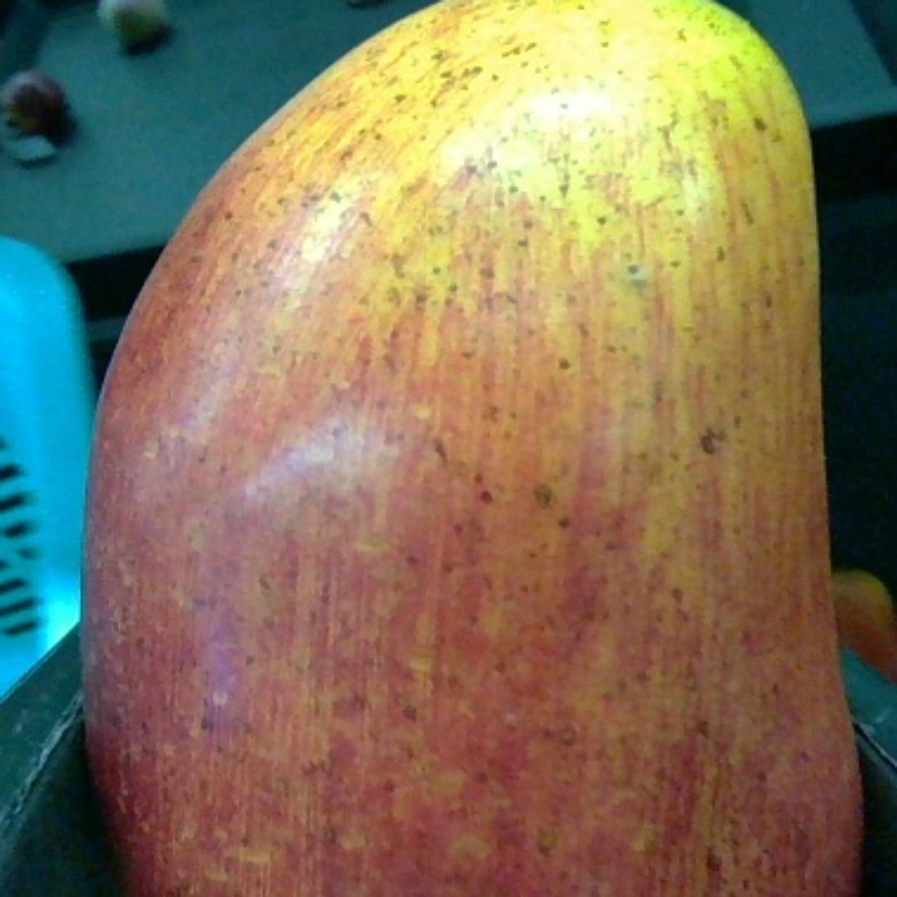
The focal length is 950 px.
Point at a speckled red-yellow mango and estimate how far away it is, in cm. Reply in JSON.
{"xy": [465, 424], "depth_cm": 5.9}
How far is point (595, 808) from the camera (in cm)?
5.8
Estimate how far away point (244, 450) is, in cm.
6.2
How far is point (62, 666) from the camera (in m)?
0.080
